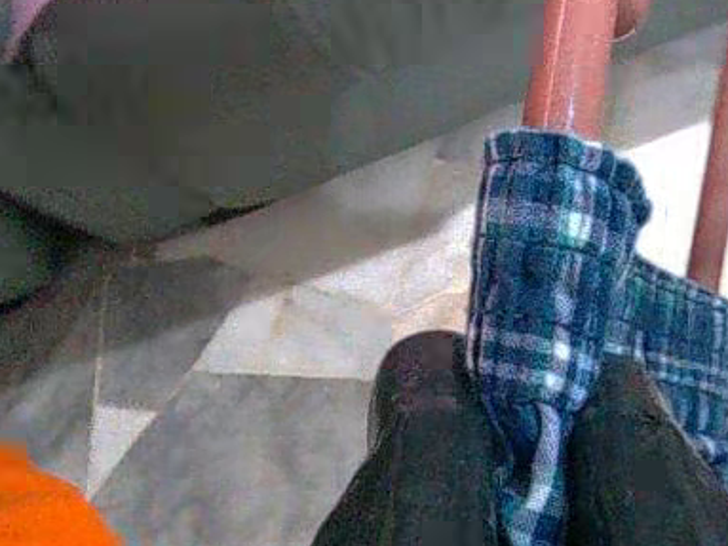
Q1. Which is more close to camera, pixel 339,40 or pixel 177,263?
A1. Pixel 339,40.

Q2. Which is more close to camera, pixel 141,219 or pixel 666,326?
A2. Pixel 666,326.

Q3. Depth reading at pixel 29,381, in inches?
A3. About 43.6 inches.

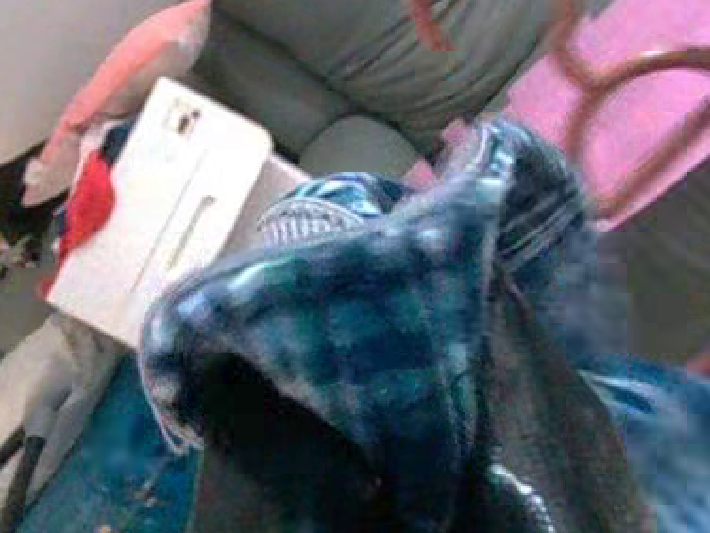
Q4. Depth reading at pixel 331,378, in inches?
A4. About 2.4 inches.

